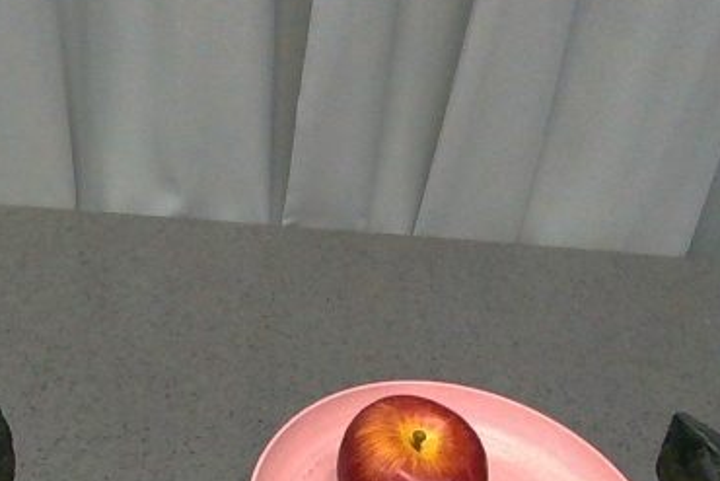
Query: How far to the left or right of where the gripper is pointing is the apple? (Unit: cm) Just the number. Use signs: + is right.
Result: 6.8
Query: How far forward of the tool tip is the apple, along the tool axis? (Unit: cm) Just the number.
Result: 21.1
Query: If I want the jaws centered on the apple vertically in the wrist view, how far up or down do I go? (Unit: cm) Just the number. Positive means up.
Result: -20.5
